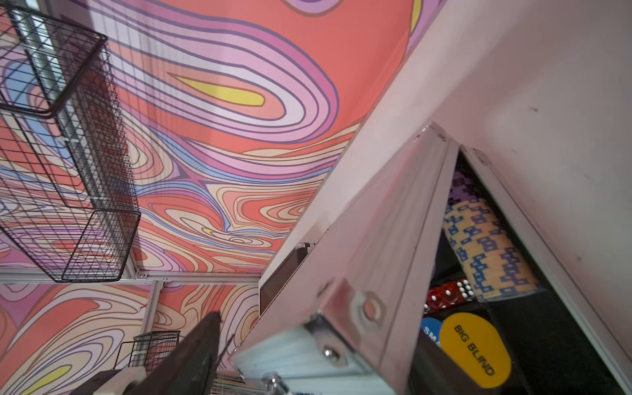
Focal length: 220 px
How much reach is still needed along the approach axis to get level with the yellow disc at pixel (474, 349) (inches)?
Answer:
2.2 inches
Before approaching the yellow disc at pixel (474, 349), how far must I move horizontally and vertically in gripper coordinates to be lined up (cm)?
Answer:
Right: 14.7 centimeters / down: 10.9 centimeters
